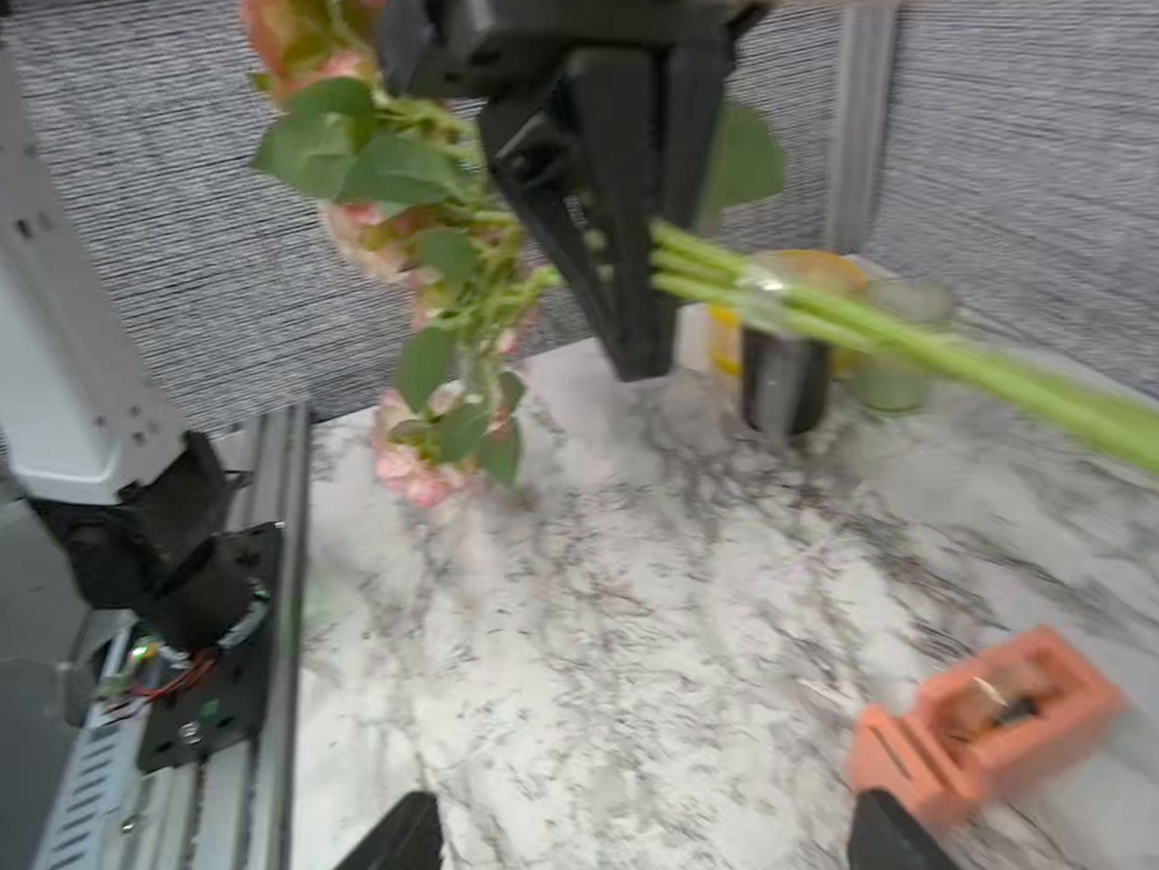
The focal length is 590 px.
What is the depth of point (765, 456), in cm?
54.2
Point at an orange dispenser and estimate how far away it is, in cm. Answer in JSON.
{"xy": [1007, 716], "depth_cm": 27.9}
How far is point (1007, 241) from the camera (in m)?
0.640
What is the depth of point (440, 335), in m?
0.287
